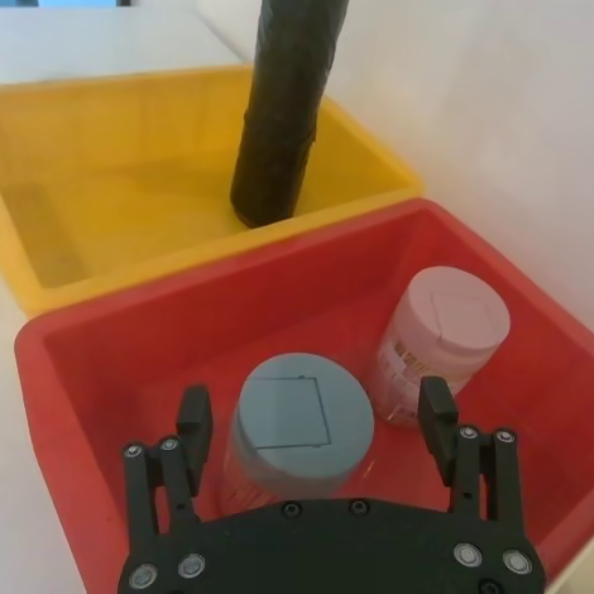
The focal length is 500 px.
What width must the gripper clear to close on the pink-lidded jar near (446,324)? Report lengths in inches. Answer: 1.8 in wide.
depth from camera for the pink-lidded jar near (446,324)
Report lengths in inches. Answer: The depth is 8.6 in.
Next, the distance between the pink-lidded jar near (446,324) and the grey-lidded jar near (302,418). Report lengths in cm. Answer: Approximately 8.4 cm.
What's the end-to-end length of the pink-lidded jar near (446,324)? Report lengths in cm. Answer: I'd guess 8.5 cm.
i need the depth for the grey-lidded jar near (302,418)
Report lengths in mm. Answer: Around 172 mm.
